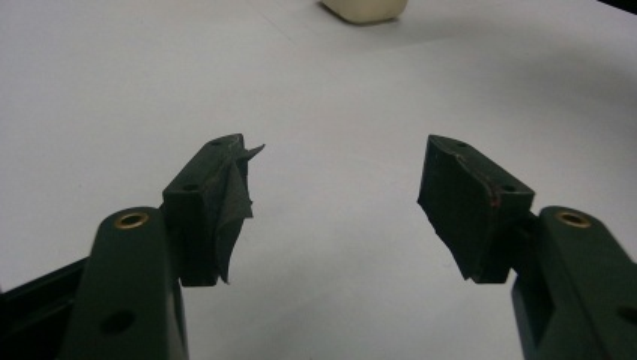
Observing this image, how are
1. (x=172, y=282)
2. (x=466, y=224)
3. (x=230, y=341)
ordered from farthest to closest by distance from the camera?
1. (x=230, y=341)
2. (x=466, y=224)
3. (x=172, y=282)

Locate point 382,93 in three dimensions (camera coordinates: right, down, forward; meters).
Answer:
(0.049, -0.067, 0.253)

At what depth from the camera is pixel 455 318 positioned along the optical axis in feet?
0.457

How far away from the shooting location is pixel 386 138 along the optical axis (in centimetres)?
21.6

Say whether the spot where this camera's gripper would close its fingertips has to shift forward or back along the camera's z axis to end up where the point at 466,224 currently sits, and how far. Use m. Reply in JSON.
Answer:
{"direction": "back", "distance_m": 0.021}

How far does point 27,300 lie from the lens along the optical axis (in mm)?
62

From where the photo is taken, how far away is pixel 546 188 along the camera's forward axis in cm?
20.3

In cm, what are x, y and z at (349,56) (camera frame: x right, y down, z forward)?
(2.7, -11.0, 28.8)

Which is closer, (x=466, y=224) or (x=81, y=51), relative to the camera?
(x=466, y=224)

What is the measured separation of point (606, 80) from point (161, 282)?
423mm

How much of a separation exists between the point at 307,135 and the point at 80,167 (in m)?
0.125

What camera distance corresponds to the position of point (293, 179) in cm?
18.2

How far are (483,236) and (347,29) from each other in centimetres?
29.5

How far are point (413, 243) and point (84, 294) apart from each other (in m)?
0.139

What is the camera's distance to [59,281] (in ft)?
0.212

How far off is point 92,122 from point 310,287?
16.2 centimetres

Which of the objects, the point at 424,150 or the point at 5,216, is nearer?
the point at 5,216

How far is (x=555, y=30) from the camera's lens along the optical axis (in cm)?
39.7

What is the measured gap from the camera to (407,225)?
169 millimetres

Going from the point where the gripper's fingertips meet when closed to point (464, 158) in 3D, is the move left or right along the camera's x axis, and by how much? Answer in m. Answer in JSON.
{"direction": "right", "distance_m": 0.036}

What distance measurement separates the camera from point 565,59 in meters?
0.342

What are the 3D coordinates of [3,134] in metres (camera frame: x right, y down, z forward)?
(-0.172, -0.025, 0.177)

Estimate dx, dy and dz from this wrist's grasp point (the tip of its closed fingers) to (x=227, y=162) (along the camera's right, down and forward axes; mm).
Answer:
(-30, 0, -16)

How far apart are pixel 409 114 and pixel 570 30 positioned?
1.078 ft

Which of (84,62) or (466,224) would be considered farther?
(84,62)

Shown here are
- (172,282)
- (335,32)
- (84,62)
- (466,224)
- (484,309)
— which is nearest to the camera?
(172,282)

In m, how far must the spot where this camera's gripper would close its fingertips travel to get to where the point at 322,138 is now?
0.102
